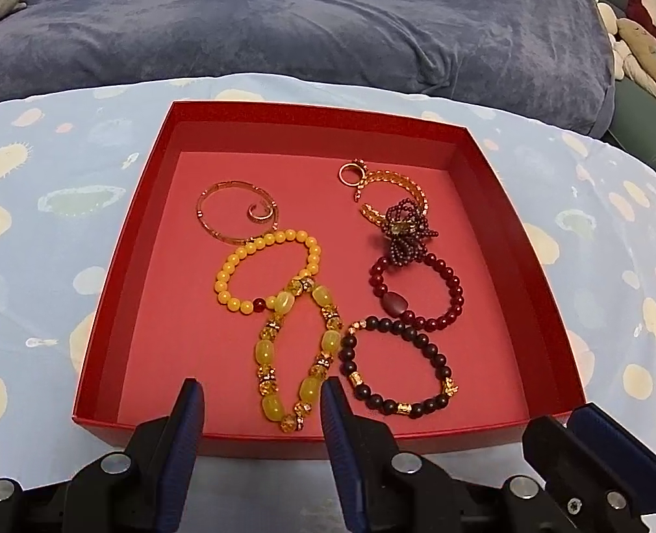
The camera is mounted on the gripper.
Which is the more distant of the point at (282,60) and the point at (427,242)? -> The point at (282,60).
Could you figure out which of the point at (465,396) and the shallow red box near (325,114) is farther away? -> The shallow red box near (325,114).
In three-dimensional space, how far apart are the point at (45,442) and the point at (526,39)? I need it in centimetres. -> Around 126.0 cm.
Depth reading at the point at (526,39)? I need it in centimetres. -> Around 89.0 cm.
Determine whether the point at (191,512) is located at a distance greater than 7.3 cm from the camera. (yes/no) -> Yes.
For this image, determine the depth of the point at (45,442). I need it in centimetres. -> Around 15.3 cm.
